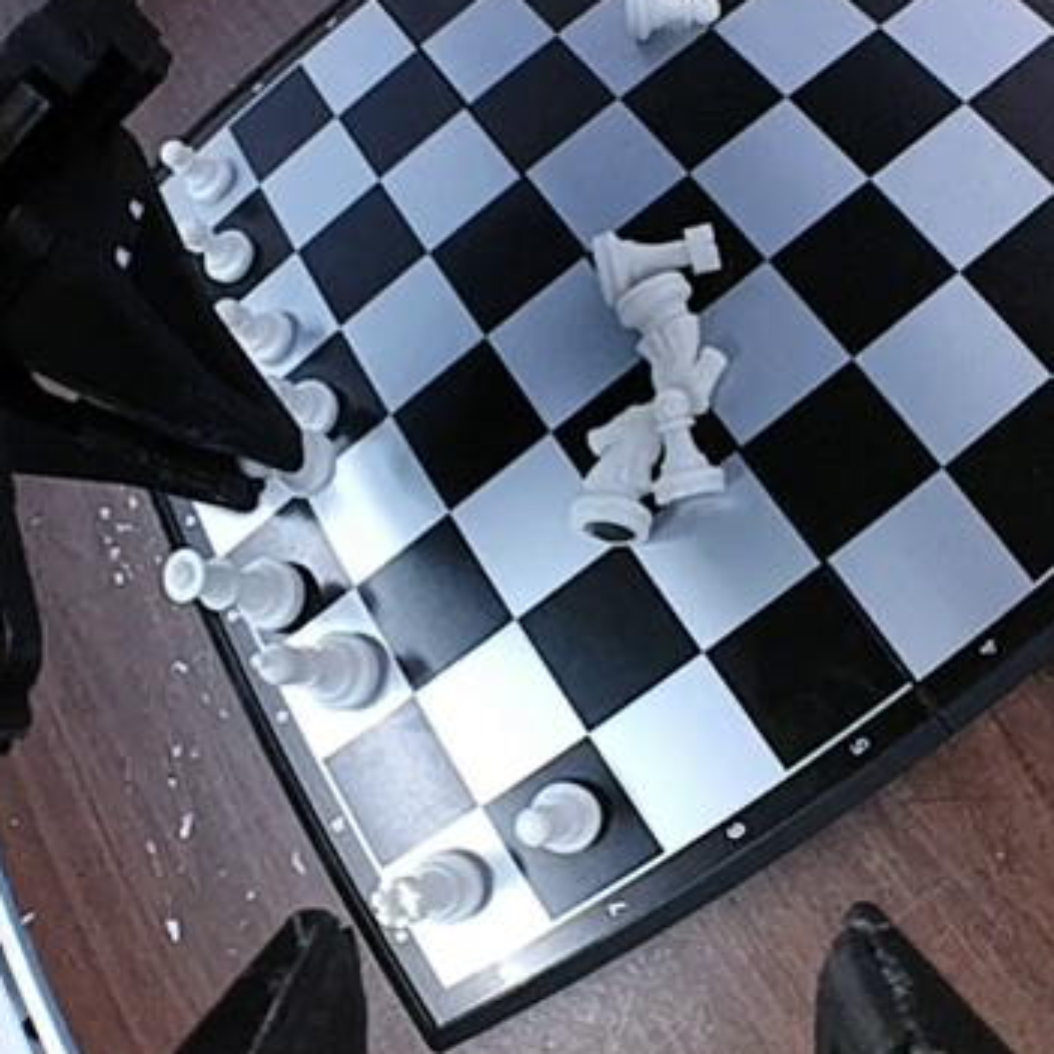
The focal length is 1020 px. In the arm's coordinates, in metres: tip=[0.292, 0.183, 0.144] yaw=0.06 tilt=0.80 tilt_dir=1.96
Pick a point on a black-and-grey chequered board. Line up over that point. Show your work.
Black-and-grey chequered board: at (1022, 313)
Going straight down, the gripper lands at: (765, 846)
Gap right in the picture ~ 0.066 m
Gap up in the picture ~ 0.108 m
Picture right, in the arm's axes = (cos(yaw), sin(yaw)) = (cos(0.06), sin(0.06)) = (0.998, 0.060)
Picture up, in the arm's axes = (-sin(yaw), cos(yaw)) = (-0.060, 0.998)
Move = gap right * picture right + gap up * picture up = 0.066 * (0.998, 0.060) + 0.108 * (-0.060, 0.998) = (0.059, 0.112) m
New position = tip + move = (0.292, 0.183) + (0.059, 0.112) = (0.351, 0.295) m
Distance to move = sqrt(0.059**2 + 0.112**2) = 0.127 m
Lined up before the move (within 0.02 m)? 0.127 >= 0.02, so no
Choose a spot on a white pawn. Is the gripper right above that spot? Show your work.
White pawn: at (656, 13)
Going straight down, the gripper lands at: (765, 846)
Gap right in the picture ~ -0.011 m
Gap up in the picture ~ 0.202 m
Picture right, in the arm's axes = (cos(yaw), sin(yaw)) = (cos(0.06), sin(0.06)) = (0.998, 0.060)
Picture up, in the arm's axes = (-sin(yaw), cos(yaw)) = (-0.060, 0.998)
Move = gap right * picture right + gap up * picture up = -0.011 * (0.998, 0.060) + 0.202 * (-0.060, 0.998) = (-0.023, 0.201) m
New position = tip + move = (0.292, 0.183) + (-0.023, 0.201) = (0.269, 0.384) m
Distance to move = sqrt((-0.023)**2 + 0.201**2) = 0.202 m
Lined up (within 0.02 m)? 0.202 >= 0.02, so no
